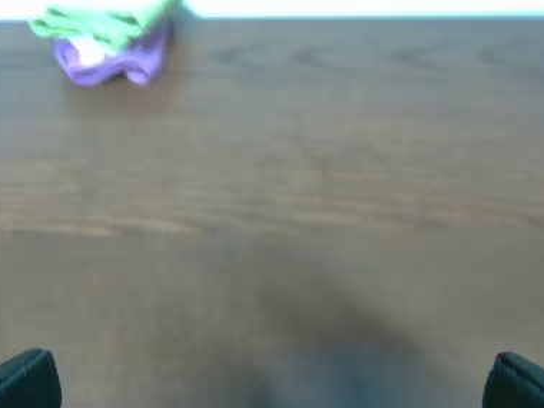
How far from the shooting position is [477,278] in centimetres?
31.6

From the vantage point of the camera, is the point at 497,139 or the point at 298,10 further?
the point at 298,10

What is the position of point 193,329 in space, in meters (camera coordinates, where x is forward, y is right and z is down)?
(0.287, -0.048, 0.078)

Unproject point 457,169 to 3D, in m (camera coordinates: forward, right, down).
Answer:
(0.392, 0.156, -0.029)

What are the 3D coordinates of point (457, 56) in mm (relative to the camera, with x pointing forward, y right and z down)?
(521, 207, -164)

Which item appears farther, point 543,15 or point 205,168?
point 543,15

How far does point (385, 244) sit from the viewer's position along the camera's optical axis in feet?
1.10

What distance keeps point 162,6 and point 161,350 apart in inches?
14.28

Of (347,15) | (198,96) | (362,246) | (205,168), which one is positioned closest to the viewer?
(362,246)

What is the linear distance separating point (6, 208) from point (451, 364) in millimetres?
335

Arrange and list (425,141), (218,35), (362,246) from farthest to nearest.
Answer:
(218,35) → (425,141) → (362,246)

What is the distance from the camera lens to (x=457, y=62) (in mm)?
514

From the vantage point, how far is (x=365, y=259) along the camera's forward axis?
0.33 meters

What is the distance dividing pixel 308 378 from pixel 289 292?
5.9cm

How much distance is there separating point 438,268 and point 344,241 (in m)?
0.07

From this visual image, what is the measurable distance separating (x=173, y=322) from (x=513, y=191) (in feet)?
0.93

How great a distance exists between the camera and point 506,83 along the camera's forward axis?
0.48 m

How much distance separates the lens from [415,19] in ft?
1.93

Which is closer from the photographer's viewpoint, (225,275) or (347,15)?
(225,275)

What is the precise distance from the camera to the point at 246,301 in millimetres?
301

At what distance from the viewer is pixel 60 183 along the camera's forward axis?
374mm

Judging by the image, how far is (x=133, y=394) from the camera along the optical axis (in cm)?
25.9

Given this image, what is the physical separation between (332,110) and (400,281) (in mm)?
197
